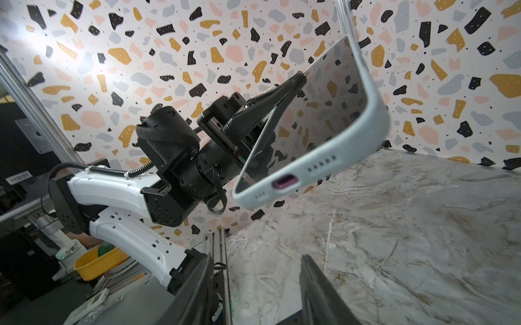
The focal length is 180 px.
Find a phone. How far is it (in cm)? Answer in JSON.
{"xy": [295, 160], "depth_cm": 6.3}
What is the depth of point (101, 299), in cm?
63.3
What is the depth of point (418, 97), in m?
0.573
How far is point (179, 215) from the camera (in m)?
0.263
